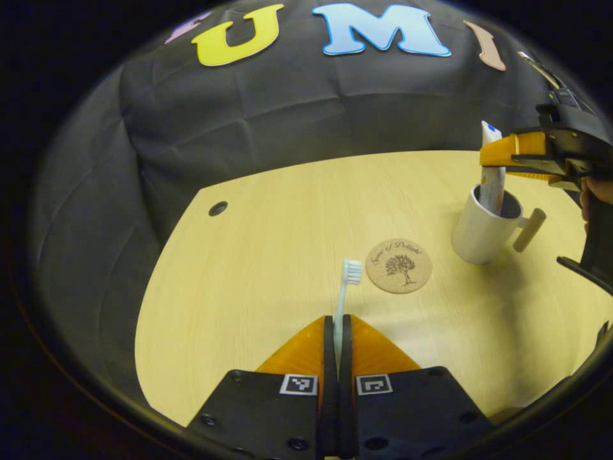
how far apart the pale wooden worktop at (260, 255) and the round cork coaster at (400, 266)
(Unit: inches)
~10.1 inches
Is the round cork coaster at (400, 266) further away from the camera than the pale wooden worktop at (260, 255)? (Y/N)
N
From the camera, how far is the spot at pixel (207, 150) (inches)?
~25.1 inches
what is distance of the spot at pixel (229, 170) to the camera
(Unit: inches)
~27.8 inches
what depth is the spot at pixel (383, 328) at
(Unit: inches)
~9.3 inches
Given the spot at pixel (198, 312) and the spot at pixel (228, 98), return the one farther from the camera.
the spot at pixel (228, 98)
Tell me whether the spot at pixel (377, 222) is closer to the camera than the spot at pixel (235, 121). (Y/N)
Y
